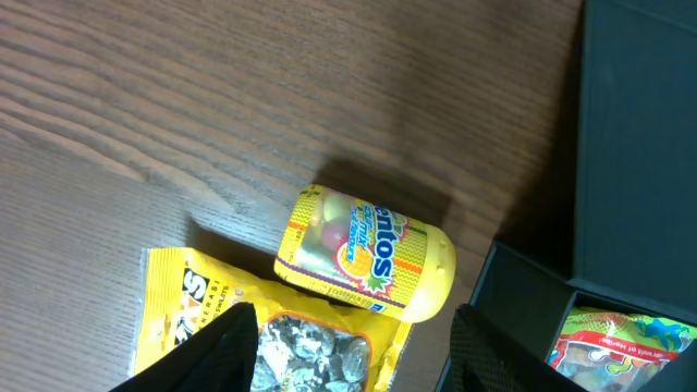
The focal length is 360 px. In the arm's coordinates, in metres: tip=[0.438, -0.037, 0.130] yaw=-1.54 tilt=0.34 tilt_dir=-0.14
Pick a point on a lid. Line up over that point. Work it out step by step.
Lid: pixel (635, 262)
Spot straight below the gripper: (339, 243)
Offset right in the picture ≈ 0.139 m
Offset up in the picture ≈ -0.005 m
Picture right, in the arm's axes = (cos(yaw), sin(yaw)) = (cos(-1.54), sin(-1.54)) = (0.031, -1.000)
Picture up, in the arm's axes = (-sin(yaw), cos(yaw)) = (1.000, 0.031)
Move = offset right × picture right + offset up × picture up = 0.139 × (0.031, -1.000) + (-0.005) × (1.000, 0.031) = (-0.001, -0.139) m
Goal = tip + move = (0.438, -0.037) + (-0.001, -0.139) = (0.437, -0.176) m
Length of the move = √((-0.001)² + (-0.139)²) = 0.139 m
Already lined up (within 0.02 m)? 0.139 ≥ 0.02, so no
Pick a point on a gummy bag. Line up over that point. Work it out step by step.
Gummy bag: pixel (330, 347)
Spot straight below the gripper: (339, 243)
Offset right in the picture ≈ -0.005 m
Offset up in the picture ≈ -0.071 m
Picture right, in the arm's axes = (cos(yaw), sin(yaw)) = (cos(-1.54), sin(-1.54)) = (0.031, -1.000)
Picture up, in the arm's axes = (-sin(yaw), cos(yaw)) = (1.000, 0.031)
Move = offset right × picture right + offset up × picture up = -0.005 × (0.031, -1.000) + (-0.071) × (1.000, 0.031) = (-0.071, 0.003) m
Goal = tip + move = (0.438, -0.037) + (-0.071, 0.003) = (0.367, -0.034) m
Length of the move = √((-0.071)² + 0.003²) = 0.071 m
Already lined up (within 0.02 m)? 0.071 ≥ 0.02, so no
